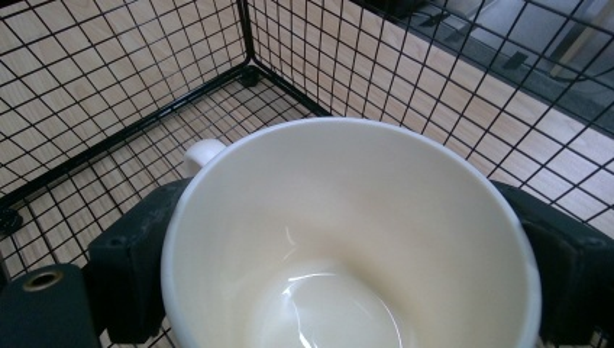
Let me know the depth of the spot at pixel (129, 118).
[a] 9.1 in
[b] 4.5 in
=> a
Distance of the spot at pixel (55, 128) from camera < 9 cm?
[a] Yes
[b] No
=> b
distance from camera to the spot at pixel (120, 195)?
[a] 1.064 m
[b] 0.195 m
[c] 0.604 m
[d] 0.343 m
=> b
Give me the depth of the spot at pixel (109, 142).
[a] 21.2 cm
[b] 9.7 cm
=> a
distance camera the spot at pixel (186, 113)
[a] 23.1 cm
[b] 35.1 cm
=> a
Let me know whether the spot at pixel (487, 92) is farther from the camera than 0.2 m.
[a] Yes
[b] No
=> a
